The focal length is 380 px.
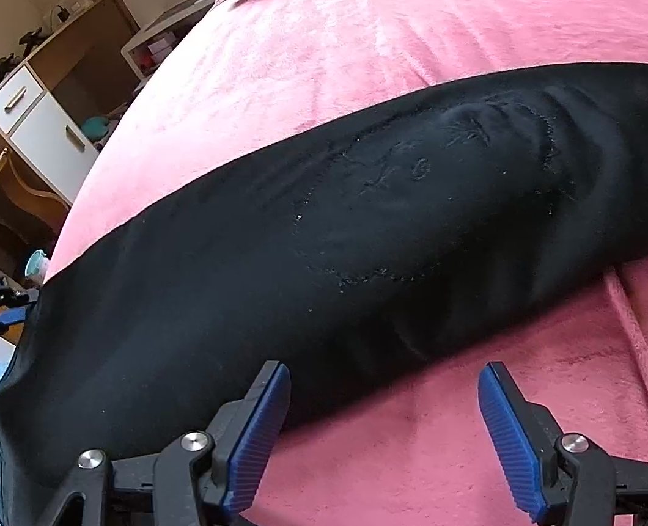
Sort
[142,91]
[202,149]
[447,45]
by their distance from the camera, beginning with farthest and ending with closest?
[142,91]
[202,149]
[447,45]

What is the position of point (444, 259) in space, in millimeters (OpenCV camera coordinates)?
(49, -2, 148)

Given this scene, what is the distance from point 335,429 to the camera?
0.162 metres

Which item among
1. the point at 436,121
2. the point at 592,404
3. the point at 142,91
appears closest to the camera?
the point at 592,404

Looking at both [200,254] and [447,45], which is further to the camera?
[447,45]

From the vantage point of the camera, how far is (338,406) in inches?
6.44

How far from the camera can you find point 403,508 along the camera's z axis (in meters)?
0.131

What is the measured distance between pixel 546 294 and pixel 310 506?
0.465 ft

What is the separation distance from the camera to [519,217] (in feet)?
0.468

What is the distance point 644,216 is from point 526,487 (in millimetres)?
136

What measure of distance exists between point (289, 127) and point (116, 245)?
172 mm

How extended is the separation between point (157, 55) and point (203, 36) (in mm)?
1066

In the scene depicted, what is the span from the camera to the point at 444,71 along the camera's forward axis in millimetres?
271

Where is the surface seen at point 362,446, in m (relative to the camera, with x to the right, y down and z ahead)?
(0.015, 0.081, 0.153)

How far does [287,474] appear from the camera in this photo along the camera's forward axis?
0.159m

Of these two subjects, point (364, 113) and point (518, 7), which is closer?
point (364, 113)

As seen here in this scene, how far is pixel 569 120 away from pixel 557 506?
0.190m

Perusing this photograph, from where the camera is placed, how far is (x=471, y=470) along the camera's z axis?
0.424 feet

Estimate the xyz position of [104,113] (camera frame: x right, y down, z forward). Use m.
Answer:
(-1.340, -0.868, 1.836)

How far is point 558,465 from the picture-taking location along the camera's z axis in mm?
65

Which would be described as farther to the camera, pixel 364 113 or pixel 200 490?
pixel 364 113

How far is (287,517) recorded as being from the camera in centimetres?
14.7

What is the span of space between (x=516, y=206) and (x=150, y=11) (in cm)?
201.4
